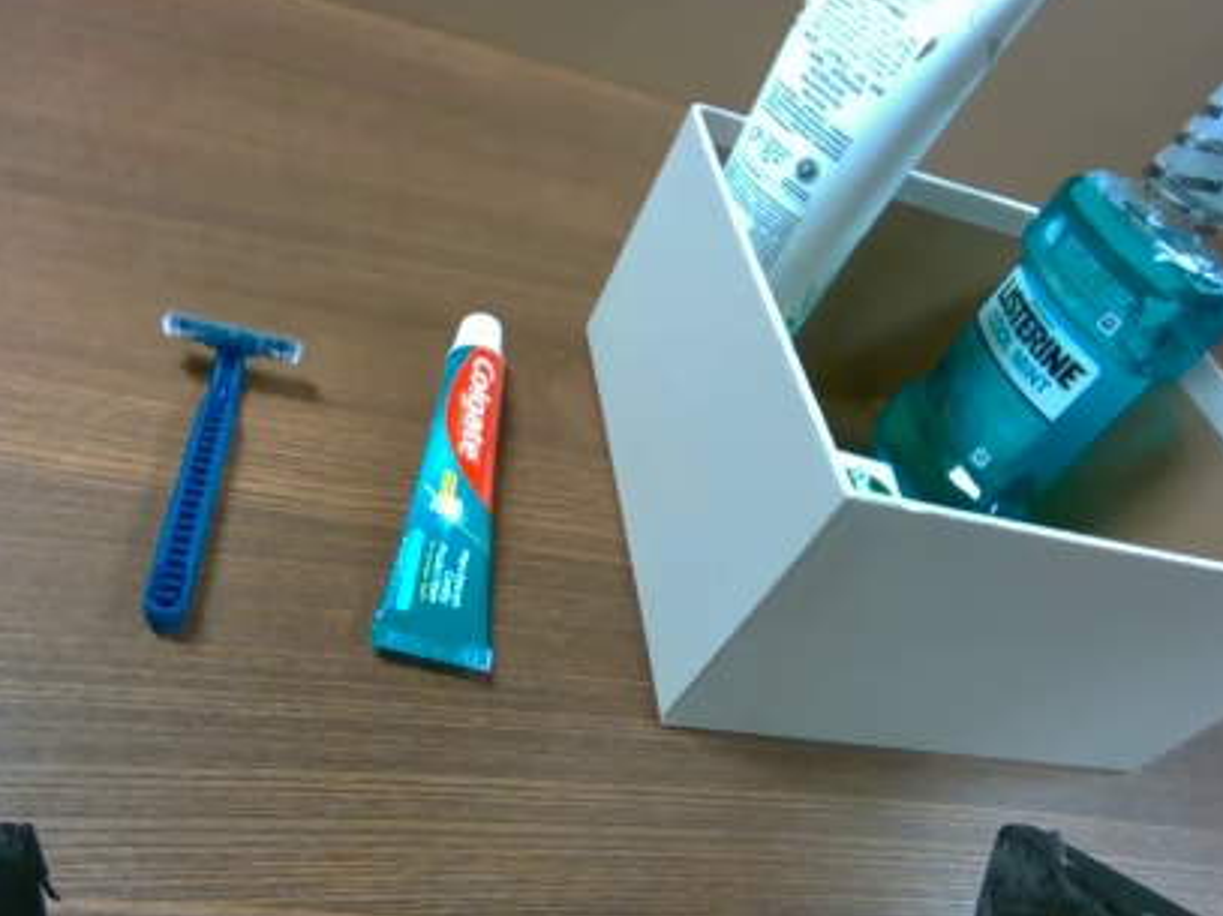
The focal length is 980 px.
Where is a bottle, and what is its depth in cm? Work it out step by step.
Location: (1113, 304)
Endpoints: (1031, 227), (1177, 373)
Span in the image = sqrt((1177 - 1031)**2 + (373 - 227)**2) = 206 px
True span ~ 6.8 cm
Distance = focal length * true span / span in the image = 980 * 6.8 / 206 = 32.3 cm
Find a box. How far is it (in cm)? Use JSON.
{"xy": [866, 617], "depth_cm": 24.9}
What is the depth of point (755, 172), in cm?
31.3
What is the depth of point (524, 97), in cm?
53.8
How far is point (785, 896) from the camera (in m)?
0.26
